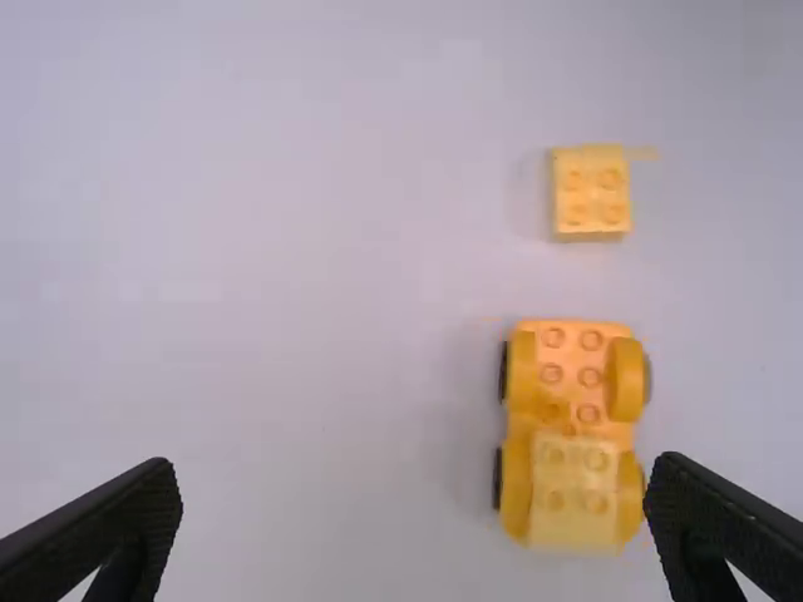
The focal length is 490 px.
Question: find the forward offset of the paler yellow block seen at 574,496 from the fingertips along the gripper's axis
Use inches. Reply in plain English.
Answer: Looking down the gripper's axis, the fingertips are behind the paler yellow block seen at 574,496 by 2.6 inches.

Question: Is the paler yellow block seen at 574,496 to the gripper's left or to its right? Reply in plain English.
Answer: For alignment with the paler yellow block seen at 574,496, the direction of travel is right.

